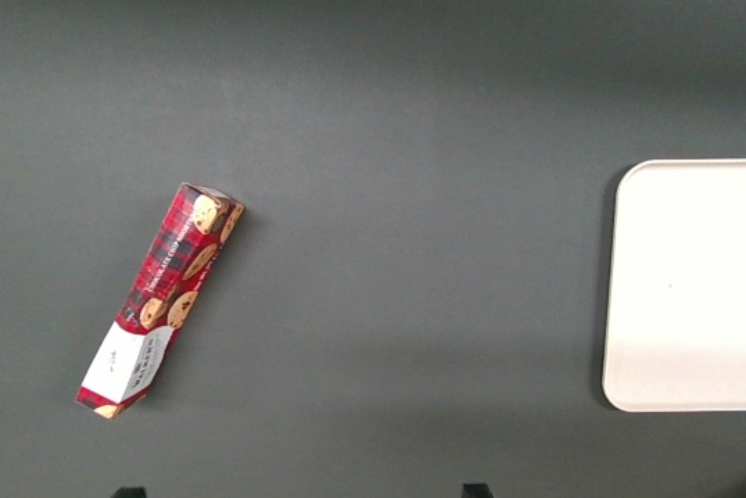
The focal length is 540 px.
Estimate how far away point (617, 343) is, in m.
0.55
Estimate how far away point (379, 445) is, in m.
0.57
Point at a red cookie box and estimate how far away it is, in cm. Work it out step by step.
Location: (203, 217)
Opposite edges: (99, 412), (216, 190)
Apparent size = sqrt((216 - 99)**2 + (412 - 190)**2) = 251 px
Physical size ~ 22.4 cm
Depth = focal length * physical size / apparent size = 540 * 22.4 / 251 = 48.2 cm
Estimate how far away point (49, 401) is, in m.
0.55
